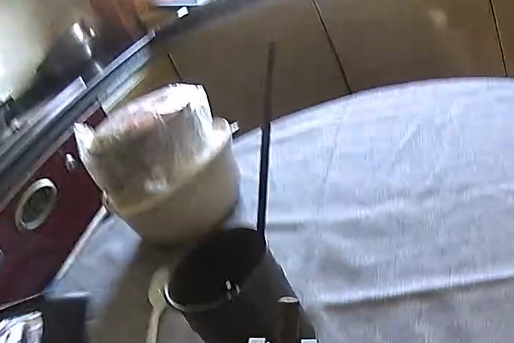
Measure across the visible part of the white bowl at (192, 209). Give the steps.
Actual size ≈ 14.6 cm
Edge pixels: (134, 229), (235, 160)
Size in pixels = √((235 − 134)² + (229 − 160)²) = 122 px
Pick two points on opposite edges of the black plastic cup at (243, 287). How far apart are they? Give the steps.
Actual size ≈ 7.2 cm
Edge pixels: (195, 331), (274, 259)
Size in pixels = √((274 − 195)² + (331 − 259)²) = 107 px
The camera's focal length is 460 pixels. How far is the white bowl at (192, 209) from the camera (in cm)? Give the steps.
Distance from the camera = focal length × actual size / size in pixels = 460 × 14.6 / 122 = 55.0 cm
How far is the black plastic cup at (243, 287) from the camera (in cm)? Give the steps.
Distance from the camera = focal length × actual size / size in pixels = 460 × 7.2 / 107 = 31.0 cm
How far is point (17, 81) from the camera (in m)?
1.300
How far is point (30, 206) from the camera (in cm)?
67.1
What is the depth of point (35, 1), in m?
1.408
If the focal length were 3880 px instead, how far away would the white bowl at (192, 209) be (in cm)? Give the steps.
Distance from the camera = focal length × actual size / size in pixels = 3880 × 14.6 / 122 = 464.3 cm
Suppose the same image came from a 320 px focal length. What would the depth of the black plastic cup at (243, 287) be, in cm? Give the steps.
Distance from the camera = focal length × actual size / size in pixels = 320 × 7.2 / 107 = 21.5 cm
